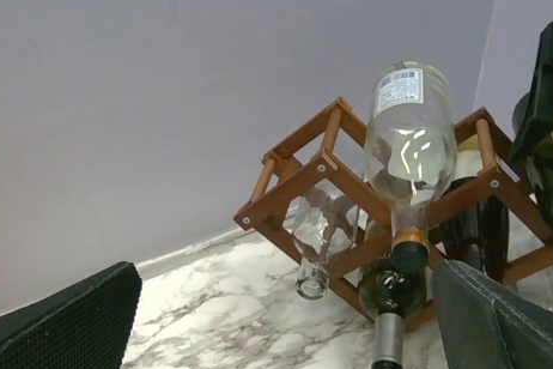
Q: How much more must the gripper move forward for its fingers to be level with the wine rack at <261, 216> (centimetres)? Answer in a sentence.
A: Ignoring sideways offset, the wine rack at <261, 216> is ahead of the fingertips along the tool axis by 25.0 cm.
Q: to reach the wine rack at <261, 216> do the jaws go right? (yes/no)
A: No
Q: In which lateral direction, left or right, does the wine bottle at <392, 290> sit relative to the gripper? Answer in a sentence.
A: To center on the wine bottle at <392, 290>, the arm must translate right.
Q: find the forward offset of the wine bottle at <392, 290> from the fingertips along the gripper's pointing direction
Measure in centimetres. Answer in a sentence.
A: The forward distance from the fingertips along the tool axis to the wine bottle at <392, 290> is 19.4 cm.
